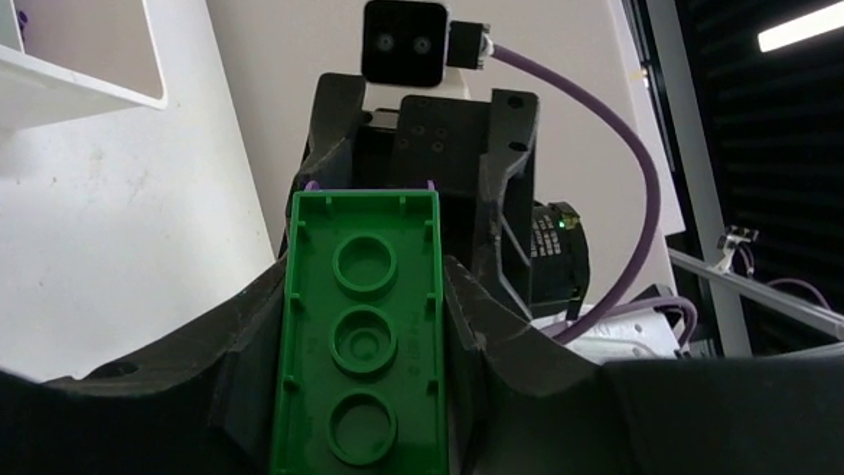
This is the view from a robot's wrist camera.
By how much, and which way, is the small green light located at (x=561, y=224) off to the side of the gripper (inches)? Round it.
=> About 4 inches right, I think.
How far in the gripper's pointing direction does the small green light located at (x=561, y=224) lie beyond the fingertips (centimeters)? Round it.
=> The small green light located at (x=561, y=224): 10 centimeters.
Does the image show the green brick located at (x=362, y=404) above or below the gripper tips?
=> The green brick located at (x=362, y=404) appears below the gripper tips in the image.
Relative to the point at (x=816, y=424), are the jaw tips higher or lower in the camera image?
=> In the camera image, the jaw tips appear higher than the point at (x=816, y=424).
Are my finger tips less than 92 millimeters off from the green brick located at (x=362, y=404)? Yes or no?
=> Yes
